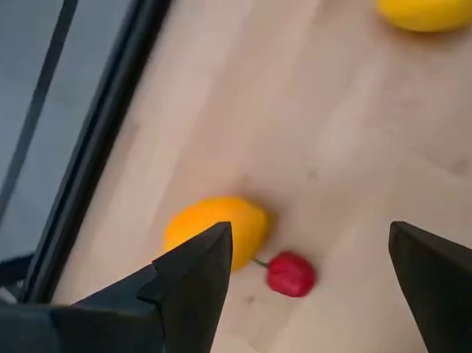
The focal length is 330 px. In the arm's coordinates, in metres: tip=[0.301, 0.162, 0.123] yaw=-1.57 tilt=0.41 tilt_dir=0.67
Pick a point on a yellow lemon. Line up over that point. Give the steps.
Yellow lemon: pixel (422, 15)
Going straight down, the gripper lands at: (344, 207)
Error right in the picture ≈ 0.046 m
Error up in the picture ≈ 0.115 m
Picture right, in the arm's axes = (cos(yaw), sin(yaw)) = (cos(-1.57), sin(-1.57)) = (0.001, -1.000)
Picture up, in the arm's axes = (-sin(yaw), cos(yaw)) = (1.000, 0.001)
Move = error right * picture right + error up * picture up = 0.046 * (0.001, -1.000) + 0.115 * (1.000, 0.001) = (0.115, -0.046) m
Target = tip + move = (0.301, 0.162) + (0.115, -0.046) = (0.416, 0.116) m
Length of the move = sqrt(0.115^2 + (-0.046)^2) = 0.124 m
Lined up to begin with (within 0.02 m)? 0.124 >= 0.02, so no
